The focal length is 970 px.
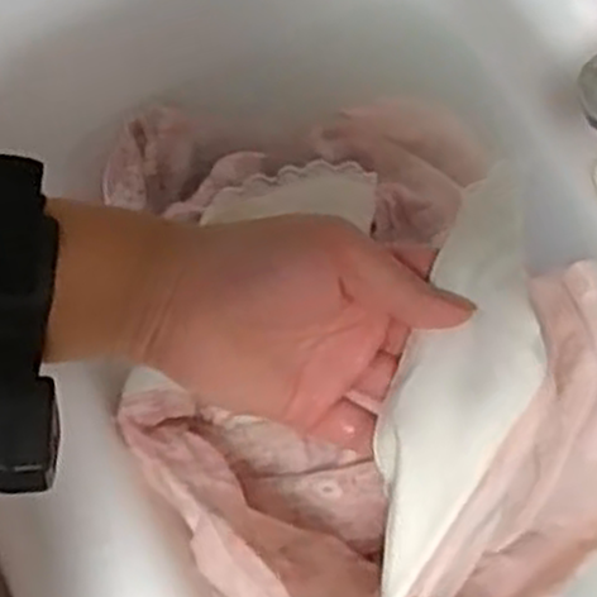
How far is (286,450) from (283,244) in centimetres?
18.1

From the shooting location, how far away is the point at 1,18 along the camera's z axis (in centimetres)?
53.4

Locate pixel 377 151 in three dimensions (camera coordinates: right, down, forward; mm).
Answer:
(45, -83, 542)

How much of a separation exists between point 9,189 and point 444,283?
159 mm

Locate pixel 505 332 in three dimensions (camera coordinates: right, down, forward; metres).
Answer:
(0.073, 0.011, 0.346)

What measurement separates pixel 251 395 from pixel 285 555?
0.12 metres

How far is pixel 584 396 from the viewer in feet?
1.58

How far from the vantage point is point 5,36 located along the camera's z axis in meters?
0.54

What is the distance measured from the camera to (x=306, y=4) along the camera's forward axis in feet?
1.76

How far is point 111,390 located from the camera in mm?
471

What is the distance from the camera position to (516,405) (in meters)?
0.34

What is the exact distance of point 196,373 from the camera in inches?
13.76

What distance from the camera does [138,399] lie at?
0.46 metres

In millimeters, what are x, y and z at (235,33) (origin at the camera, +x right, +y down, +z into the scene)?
(-36, -152, 542)

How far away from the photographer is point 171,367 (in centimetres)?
34.7
